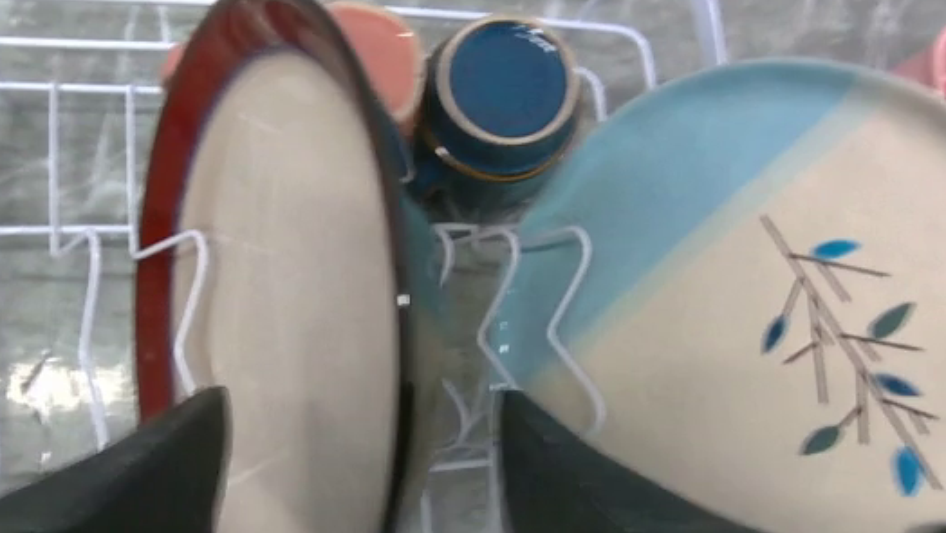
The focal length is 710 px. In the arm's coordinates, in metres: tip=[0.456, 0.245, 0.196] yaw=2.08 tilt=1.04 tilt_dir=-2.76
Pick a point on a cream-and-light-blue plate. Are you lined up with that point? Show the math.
Cream-and-light-blue plate: at (753, 322)
Spot straight below the gripper: (297, 420)
Error right in the picture ≈ 0.138 m
Error up in the picture ≈ 0.030 m
Picture right, in the arm's axes = (cos(yaw), sin(yaw)) = (cos(2.08), sin(2.08)) = (-0.487, 0.873)
Picture up, in the arm's axes = (-sin(yaw), cos(yaw)) = (-0.873, -0.487)
Move = error right × picture right + error up × picture up = 0.138 × (-0.487, 0.873) + 0.030 × (-0.873, -0.487) = (-0.093, 0.106) m
Goal = tip + move = (0.456, 0.245) + (-0.093, 0.106) = (0.363, 0.351) m
Length of the move = √((-0.093)² + 0.106²) = 0.141 m
Lined up (within 0.02 m)? 0.141 ≥ 0.02, so no
